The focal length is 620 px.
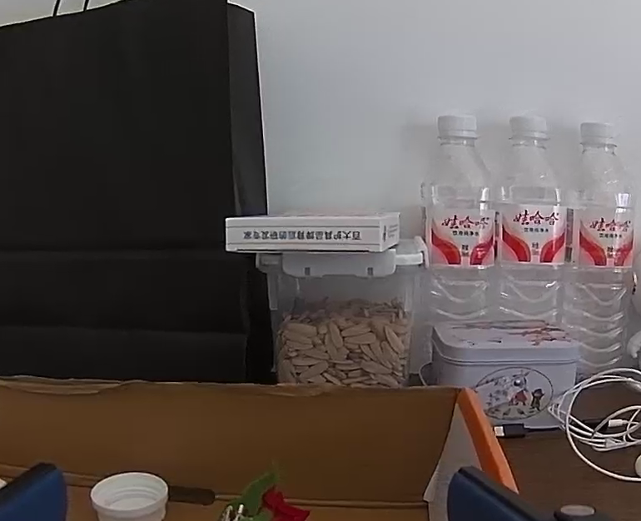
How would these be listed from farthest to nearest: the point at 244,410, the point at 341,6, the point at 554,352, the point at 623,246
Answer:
the point at 341,6 > the point at 623,246 > the point at 554,352 > the point at 244,410

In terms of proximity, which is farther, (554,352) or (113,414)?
(554,352)

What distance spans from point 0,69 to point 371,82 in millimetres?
321

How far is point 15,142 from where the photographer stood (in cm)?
46.1

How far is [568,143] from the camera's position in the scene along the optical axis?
513 mm

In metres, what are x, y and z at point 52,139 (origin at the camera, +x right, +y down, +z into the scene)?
(-0.212, -0.101, 0.457)

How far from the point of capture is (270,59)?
539 millimetres

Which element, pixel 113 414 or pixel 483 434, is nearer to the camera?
pixel 483 434

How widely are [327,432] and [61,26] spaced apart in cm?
38.2

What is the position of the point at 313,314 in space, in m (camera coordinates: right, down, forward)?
(-0.005, 0.039, 0.448)

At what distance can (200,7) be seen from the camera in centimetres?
42.2

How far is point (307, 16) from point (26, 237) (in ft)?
1.02

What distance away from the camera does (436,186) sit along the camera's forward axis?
1.664ft

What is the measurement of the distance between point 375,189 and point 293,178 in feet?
0.24

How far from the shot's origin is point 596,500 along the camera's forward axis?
1.029 ft

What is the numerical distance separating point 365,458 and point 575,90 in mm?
391

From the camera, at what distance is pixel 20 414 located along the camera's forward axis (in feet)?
1.08

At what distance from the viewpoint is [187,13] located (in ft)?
1.40

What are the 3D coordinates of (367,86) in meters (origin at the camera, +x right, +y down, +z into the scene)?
(0.043, -0.155, 0.535)

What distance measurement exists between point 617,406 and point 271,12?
442 mm

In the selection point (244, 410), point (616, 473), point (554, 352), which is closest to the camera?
point (244, 410)

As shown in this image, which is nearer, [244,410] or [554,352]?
[244,410]

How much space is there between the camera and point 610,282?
0.49 metres
